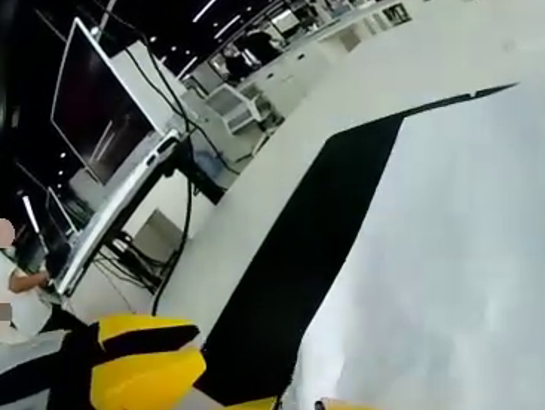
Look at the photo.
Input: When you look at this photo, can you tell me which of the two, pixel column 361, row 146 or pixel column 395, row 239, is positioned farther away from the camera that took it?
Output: Probably pixel column 361, row 146.
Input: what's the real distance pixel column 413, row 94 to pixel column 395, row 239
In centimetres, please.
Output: roughly 24.3 centimetres
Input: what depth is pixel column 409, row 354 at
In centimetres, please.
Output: 11.7 centimetres from the camera.
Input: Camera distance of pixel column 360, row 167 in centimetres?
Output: Its depth is about 28.3 centimetres.
